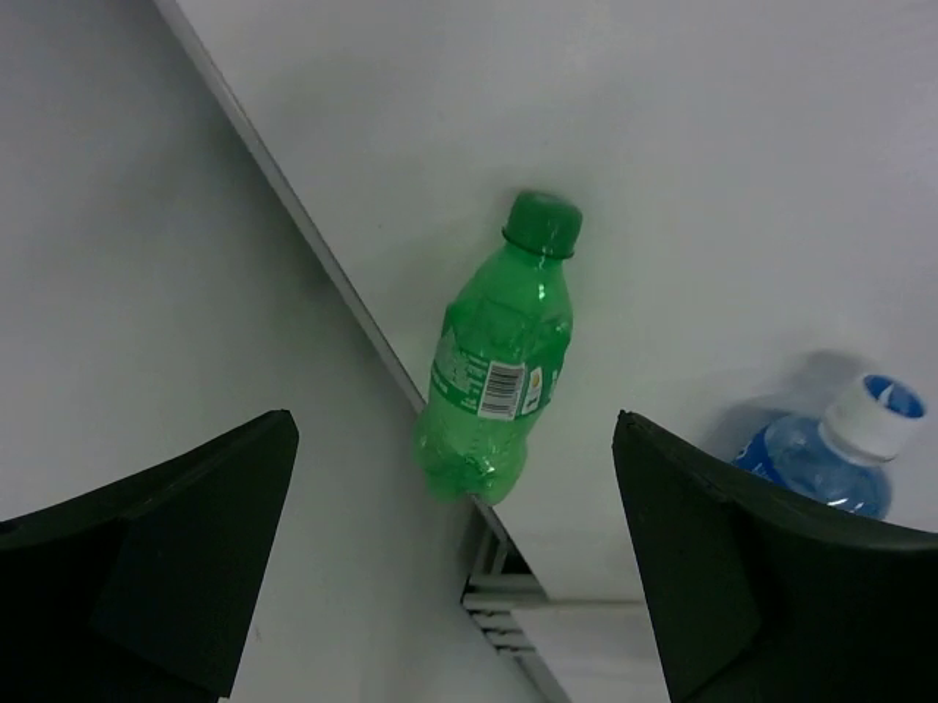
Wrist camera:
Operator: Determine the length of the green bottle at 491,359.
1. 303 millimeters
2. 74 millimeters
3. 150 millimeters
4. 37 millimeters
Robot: 3
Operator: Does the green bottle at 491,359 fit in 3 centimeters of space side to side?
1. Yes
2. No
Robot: 2
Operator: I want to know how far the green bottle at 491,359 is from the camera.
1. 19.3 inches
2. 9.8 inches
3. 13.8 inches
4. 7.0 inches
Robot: 2
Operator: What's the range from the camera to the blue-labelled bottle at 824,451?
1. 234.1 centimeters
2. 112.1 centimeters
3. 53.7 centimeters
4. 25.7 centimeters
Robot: 4
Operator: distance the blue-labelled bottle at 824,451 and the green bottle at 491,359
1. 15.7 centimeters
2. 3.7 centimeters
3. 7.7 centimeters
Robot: 1
